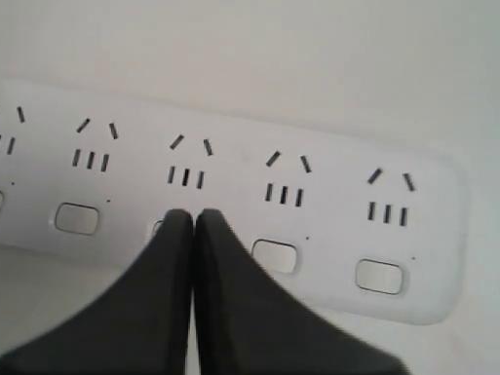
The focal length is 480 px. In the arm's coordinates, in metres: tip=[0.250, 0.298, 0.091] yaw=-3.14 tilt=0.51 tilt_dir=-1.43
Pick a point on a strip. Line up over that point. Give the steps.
Strip: at (140, 185)
Where the gripper would land: (202, 241)
Gap right in the picture ≈ -0.027 m
Gap up in the picture ≈ 0.024 m
Picture right, in the arm's axes = (cos(yaw), sin(yaw)) = (cos(-3.14), sin(-3.14)) = (-1.000, -0.002)
Picture up, in the arm's axes = (-sin(yaw), cos(yaw)) = (0.002, -1.000)
Move = gap right · picture right + gap up · picture up = -0.027 · (-1.000, -0.002) + 0.024 · (0.002, -1.000) = (0.027, -0.024) m
Goal = tip + move = (0.250, 0.298) + (0.027, -0.024) = (0.277, 0.274) m
Distance to move = √(0.027² + (-0.024)²) = 0.036 m
Already lined up (within 0.02 m)? 0.036 ≥ 0.02, so no
